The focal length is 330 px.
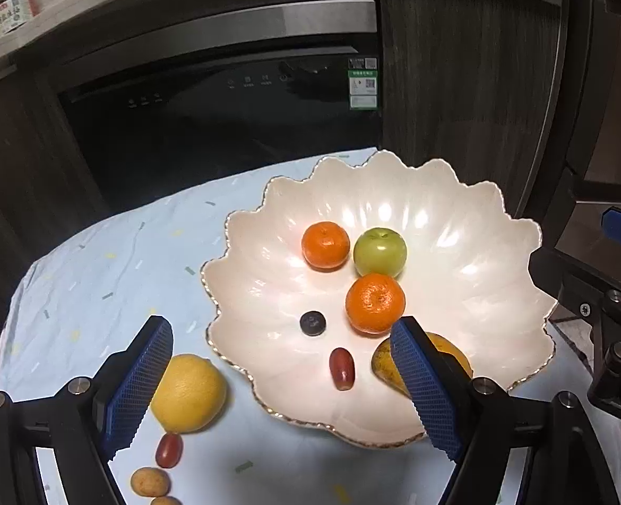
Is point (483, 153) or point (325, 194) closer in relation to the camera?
point (325, 194)

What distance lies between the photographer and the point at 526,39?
1.117 feet

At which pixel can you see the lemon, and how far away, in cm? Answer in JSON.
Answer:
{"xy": [190, 393], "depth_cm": 19.5}

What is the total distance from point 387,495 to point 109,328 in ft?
0.958

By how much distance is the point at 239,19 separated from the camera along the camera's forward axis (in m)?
0.363

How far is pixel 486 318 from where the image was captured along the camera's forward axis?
24.7cm

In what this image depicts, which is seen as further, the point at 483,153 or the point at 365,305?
the point at 483,153

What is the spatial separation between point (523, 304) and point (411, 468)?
153 millimetres

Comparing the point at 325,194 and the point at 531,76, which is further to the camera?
the point at 531,76

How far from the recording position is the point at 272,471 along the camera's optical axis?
19.4 cm

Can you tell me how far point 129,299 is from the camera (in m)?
0.305

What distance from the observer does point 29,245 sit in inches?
17.46

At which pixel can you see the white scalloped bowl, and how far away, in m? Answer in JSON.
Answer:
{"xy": [471, 212], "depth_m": 0.294}

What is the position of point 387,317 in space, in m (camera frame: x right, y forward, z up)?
(0.058, 0.238, -0.049)

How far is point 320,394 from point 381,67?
1.427 feet

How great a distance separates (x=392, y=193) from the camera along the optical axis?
33.3 centimetres

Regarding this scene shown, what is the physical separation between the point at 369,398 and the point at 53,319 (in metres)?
0.341

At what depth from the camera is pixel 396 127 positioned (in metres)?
0.488

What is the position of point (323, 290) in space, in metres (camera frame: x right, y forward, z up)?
(0.012, 0.297, -0.035)
